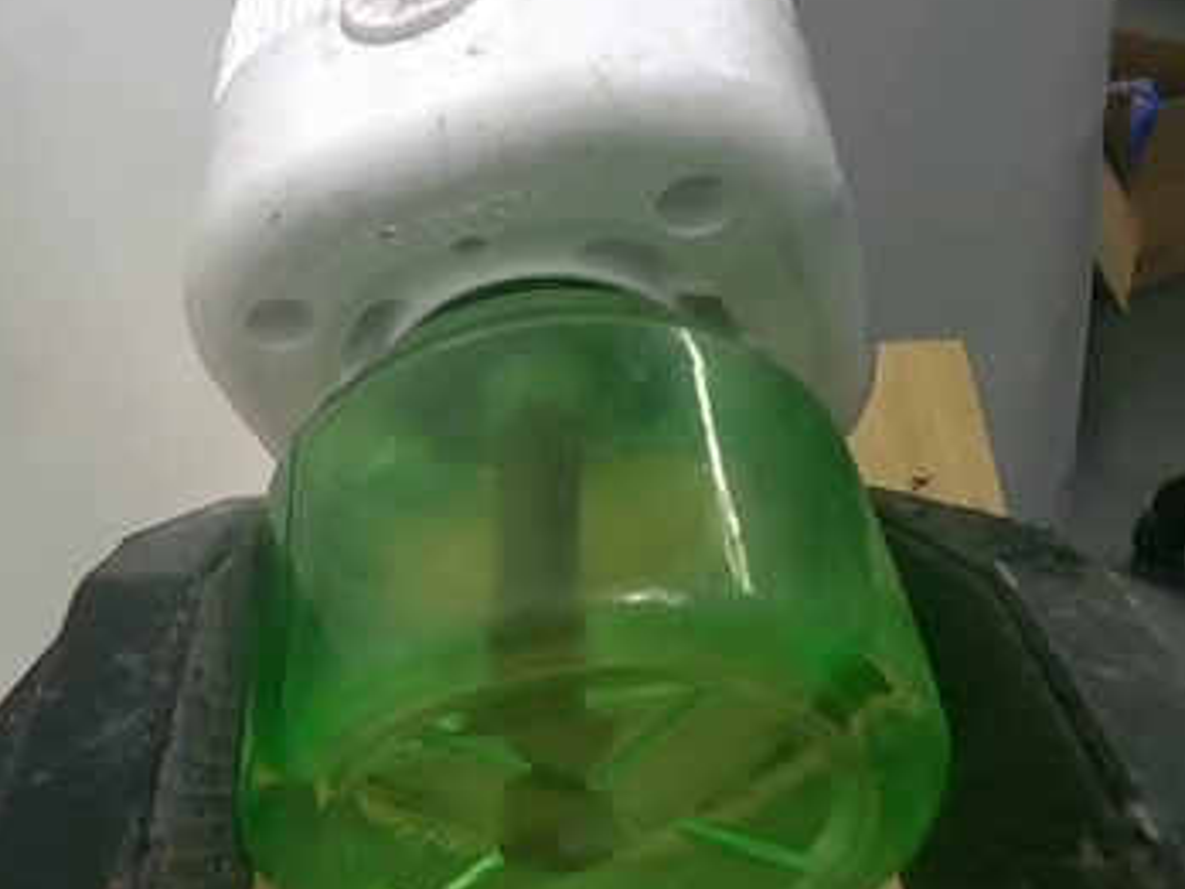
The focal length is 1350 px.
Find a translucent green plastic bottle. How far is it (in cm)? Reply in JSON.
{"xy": [597, 716], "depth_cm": 7.5}
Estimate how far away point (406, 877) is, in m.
0.08
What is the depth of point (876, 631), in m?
0.07
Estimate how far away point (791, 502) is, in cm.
7.6
